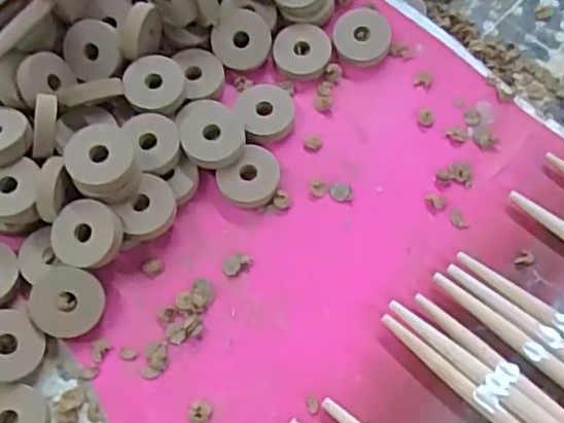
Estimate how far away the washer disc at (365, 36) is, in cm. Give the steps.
Opposite edges: (332, 36), (392, 36)
True size: about 3.6 cm
Size in the image = 392 - 332 = 60 px
Focal length: about 660 px
Distance from the camera = focal length * true size / size in the image = 660 * 3.6 / 60 = 39.6 cm
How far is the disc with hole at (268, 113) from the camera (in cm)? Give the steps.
Opposite edges: (234, 111), (294, 111)
True size: about 3.5 cm
Size in the image = 294 - 234 = 60 px
Distance from the camera = focal length * true size / size in the image = 660 * 3.5 / 60 = 38.5 cm
